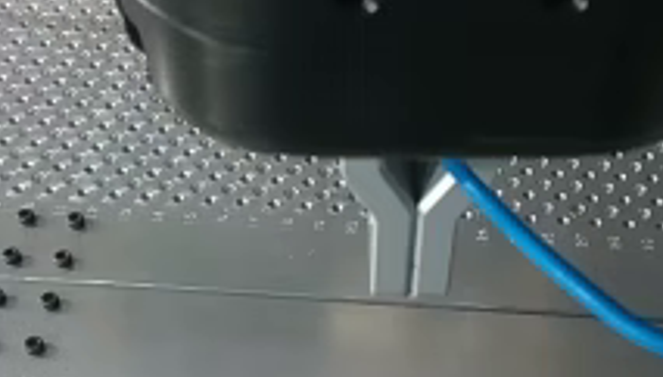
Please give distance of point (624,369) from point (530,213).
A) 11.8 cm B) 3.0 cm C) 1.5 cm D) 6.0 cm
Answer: A) 11.8 cm
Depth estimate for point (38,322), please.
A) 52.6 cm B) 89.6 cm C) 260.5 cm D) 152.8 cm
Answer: A) 52.6 cm
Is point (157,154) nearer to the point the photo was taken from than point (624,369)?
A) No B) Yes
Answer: A) No
